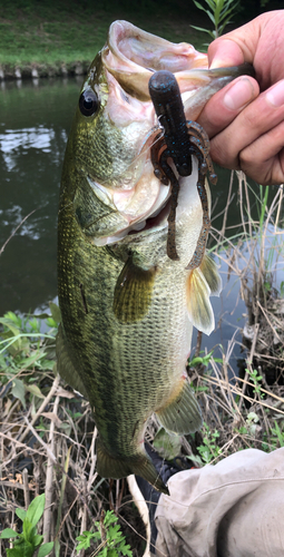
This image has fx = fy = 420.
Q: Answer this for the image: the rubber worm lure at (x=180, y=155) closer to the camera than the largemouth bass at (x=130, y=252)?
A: Yep.
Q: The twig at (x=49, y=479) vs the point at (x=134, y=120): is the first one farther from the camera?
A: Yep.
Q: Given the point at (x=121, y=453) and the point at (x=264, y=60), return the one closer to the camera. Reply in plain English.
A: Of the point at (x=264, y=60) and the point at (x=121, y=453), the one nearer the lens is the point at (x=264, y=60).
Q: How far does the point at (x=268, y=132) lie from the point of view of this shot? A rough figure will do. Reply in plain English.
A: The point at (x=268, y=132) appears at a camera distance of 25 centimeters.
